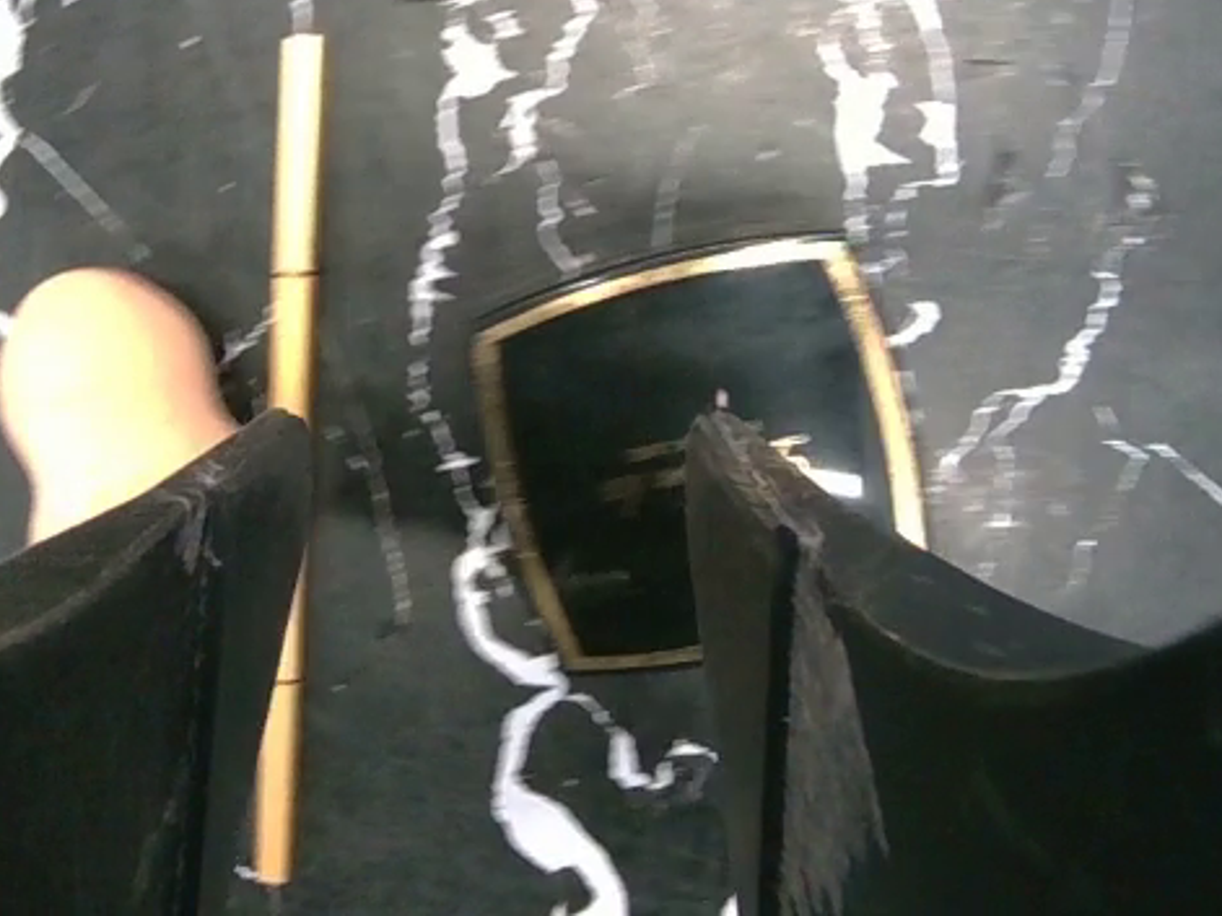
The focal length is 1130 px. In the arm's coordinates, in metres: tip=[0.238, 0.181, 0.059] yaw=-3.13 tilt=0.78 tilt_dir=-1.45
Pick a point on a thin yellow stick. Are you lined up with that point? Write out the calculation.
Thin yellow stick: pixel (297, 242)
Where the gripper would land if lowered straight down: (518, 397)
Offset right in the image ≈ -0.040 m
Offset up in the image ≈ 0.024 m
Image right, in the arm's axes = (cos(yaw), sin(yaw)) = (cos(-3.13), sin(-3.13)) = (-1.000, -0.012)
Image up, in the arm's axes = (-sin(yaw), cos(yaw)) = (0.012, -1.000)
Move = offset right × image right + offset up × image up = -0.040 × (-1.000, -0.012) + 0.024 × (0.012, -1.000) = (0.040, -0.024) m
New position = tip + move = (0.238, 0.181) + (0.040, -0.024) = (0.278, 0.157) m
Length of the move = √(0.040² + (-0.024)²) = 0.047 m
Lined up (within 0.02 m)? 0.047 ≥ 0.02, so no
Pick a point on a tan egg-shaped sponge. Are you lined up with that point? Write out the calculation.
Tan egg-shaped sponge: pixel (97, 385)
Where the gripper would land if lowered straight down: (518, 397)
Offset right in the image ≈ -0.065 m
Offset up in the image ≈ 0.003 m
Image right, in the arm's axes = (cos(yaw), sin(yaw)) = (cos(-3.13), sin(-3.13)) = (-1.000, -0.012)
Image up, in the arm's axes = (-sin(yaw), cos(yaw)) = (0.012, -1.000)
Move = offset right × image right + offset up × image up = -0.065 × (-1.000, -0.012) + 0.003 × (0.012, -1.000) = (0.065, -0.002) m
New position = tip + move = (0.238, 0.181) + (0.065, -0.002) = (0.303, 0.179) m
Length of the move = √(0.065² + (-0.002)²) = 0.065 m
Lined up (within 0.02 m)? 0.065 ≥ 0.02, so no
